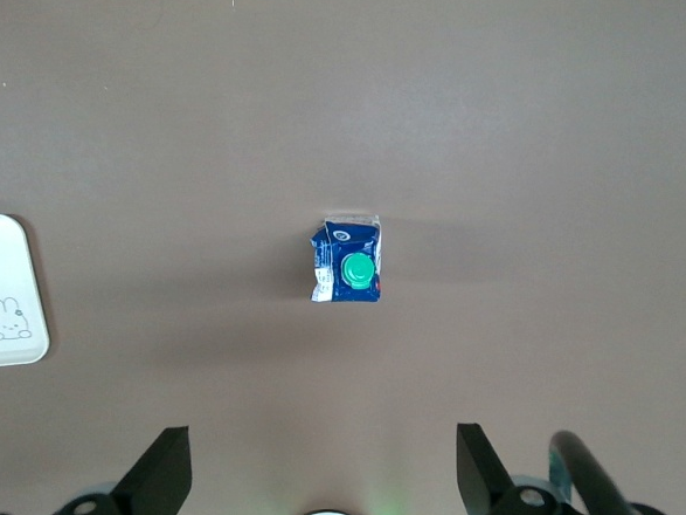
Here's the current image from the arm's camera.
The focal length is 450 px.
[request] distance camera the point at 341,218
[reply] 63.8 centimetres
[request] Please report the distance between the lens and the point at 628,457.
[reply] 68.7 centimetres
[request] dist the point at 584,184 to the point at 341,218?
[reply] 34.2 centimetres
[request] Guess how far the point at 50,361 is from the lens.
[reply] 68.3 centimetres
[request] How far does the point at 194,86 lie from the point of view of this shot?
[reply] 61.3 centimetres
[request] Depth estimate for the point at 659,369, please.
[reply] 66.2 centimetres
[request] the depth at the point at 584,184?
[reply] 62.1 centimetres
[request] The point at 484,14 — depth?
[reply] 58.9 centimetres
